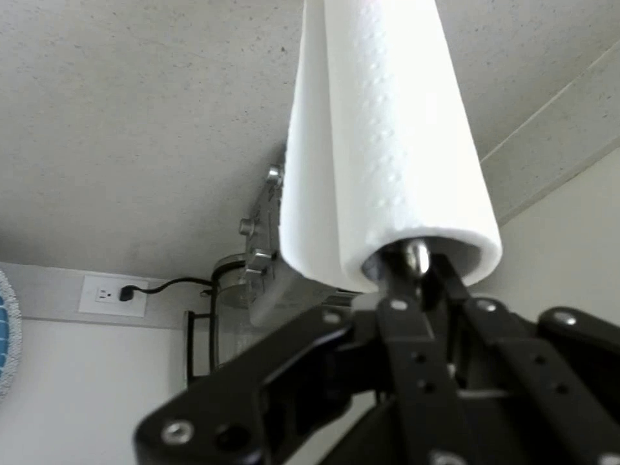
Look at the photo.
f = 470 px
Depth reading at the white roll at [394, 141] (cm)?
15.6 centimeters

Relative to the point at [544, 156], how far back does the point at [258, 332] sit (cm)?
26.8 centimeters

Of the two, the point at [305, 185] and the point at [407, 332], which one is farther back?
the point at [305, 185]

Say the depth of the point at [349, 19]. (Unit: cm)
19.0 centimeters

Q: distance between the point at [544, 156] and the white roll at [394, 141] (cm)?
52.8 centimeters

depth of the point at [405, 402]
(Unit: cm)
8.4 centimeters

Depth reading at the point at [59, 350] (cm)?
91.4 centimeters

